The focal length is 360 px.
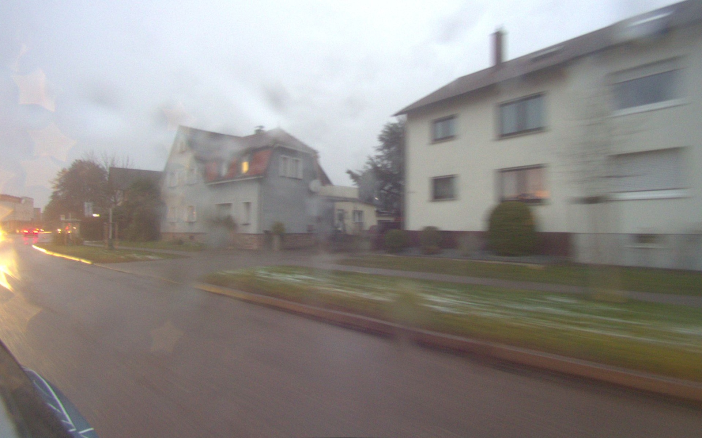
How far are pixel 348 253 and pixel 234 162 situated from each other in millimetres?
11255

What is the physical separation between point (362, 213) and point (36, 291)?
3032 cm

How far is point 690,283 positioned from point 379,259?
30.3ft

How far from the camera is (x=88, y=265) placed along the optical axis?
51.4 feet

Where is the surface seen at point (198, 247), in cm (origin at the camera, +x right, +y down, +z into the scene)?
(-981, 192, 2434)

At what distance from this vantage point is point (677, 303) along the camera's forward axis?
607 cm

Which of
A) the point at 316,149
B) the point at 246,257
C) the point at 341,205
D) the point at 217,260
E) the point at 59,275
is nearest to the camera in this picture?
the point at 59,275

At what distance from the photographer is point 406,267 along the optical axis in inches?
521

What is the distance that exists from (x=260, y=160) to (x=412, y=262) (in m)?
13.5

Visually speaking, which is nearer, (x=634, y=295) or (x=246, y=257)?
(x=634, y=295)

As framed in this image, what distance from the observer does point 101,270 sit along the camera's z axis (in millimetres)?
13361

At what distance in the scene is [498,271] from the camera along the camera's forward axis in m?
11.3

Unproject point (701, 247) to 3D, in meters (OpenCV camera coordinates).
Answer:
(10.28, 0.83, 10.53)

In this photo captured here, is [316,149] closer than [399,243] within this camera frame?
No

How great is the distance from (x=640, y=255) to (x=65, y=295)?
1596 cm

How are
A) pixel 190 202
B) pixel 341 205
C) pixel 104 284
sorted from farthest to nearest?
1. pixel 341 205
2. pixel 190 202
3. pixel 104 284

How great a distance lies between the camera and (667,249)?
11145 mm

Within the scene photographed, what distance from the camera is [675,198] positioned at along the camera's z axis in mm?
11034

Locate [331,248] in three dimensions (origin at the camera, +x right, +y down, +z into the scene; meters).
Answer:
(-0.78, 1.63, 19.94)

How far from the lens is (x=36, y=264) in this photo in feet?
51.0

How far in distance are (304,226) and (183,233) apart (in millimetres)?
10703

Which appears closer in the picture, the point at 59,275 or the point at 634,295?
the point at 634,295

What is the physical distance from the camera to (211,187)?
26614mm
